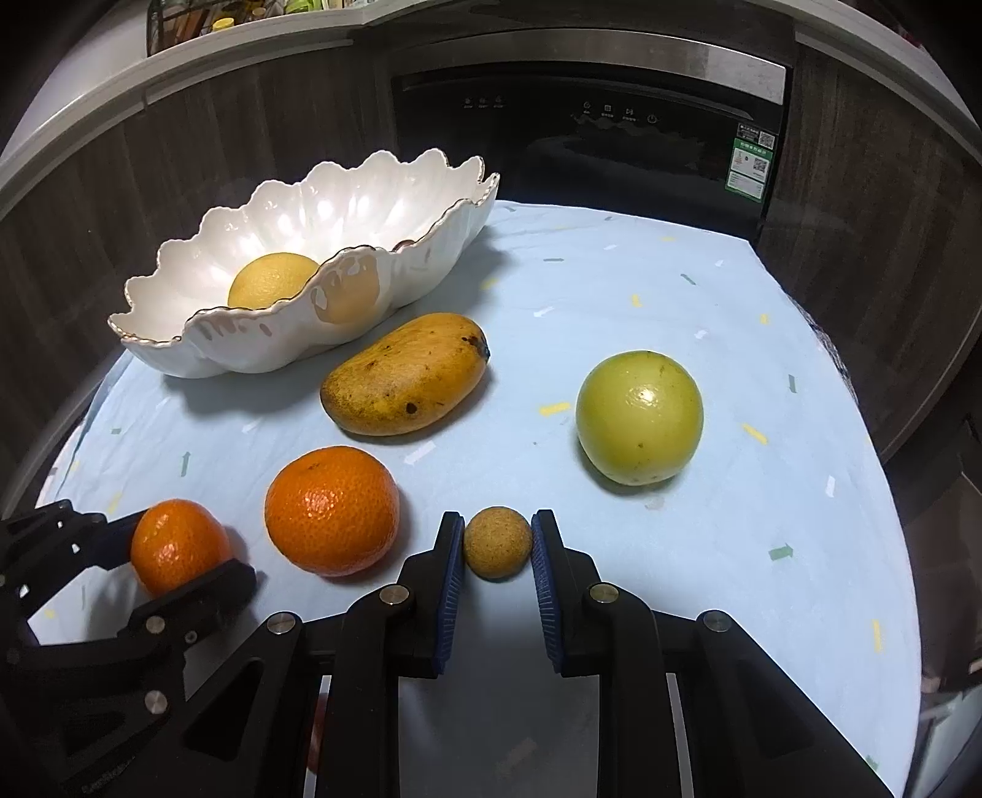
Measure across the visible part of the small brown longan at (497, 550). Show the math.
True span ≈ 2.3 cm
Edge pixels: (497, 506), (497, 579)
Span in the image = 579 - 506 = 73 px
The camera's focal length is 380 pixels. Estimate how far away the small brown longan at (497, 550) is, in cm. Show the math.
Distance = focal length · true span / span in the image = 380 · 2.3 / 73 = 12.0 cm
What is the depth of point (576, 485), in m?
0.14
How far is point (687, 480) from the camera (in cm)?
13.8
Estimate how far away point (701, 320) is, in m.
0.21
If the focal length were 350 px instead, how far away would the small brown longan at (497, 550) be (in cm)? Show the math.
Distance = focal length · true span / span in the image = 350 · 2.3 / 73 = 11.0 cm
